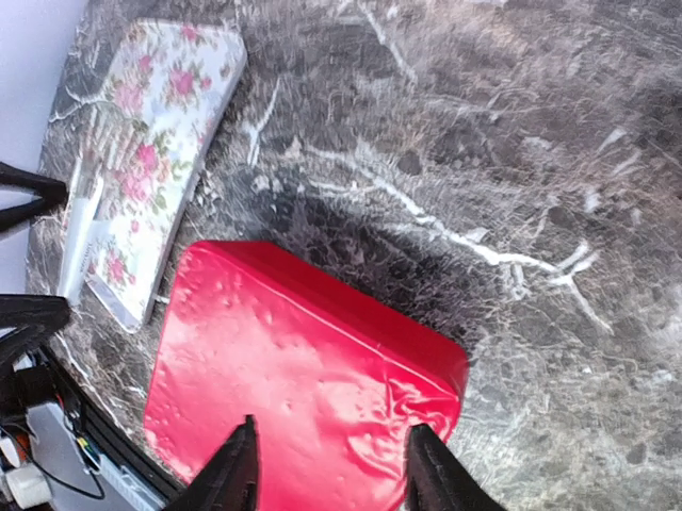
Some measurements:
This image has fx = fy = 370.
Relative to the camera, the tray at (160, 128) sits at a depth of 31.0 centimetres.
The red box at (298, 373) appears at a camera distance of 18.1 centimetres.
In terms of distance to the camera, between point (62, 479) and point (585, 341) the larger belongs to point (62, 479).
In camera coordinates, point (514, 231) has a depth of 19.3 centimetres.
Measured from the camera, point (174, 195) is 30.1 centimetres away.
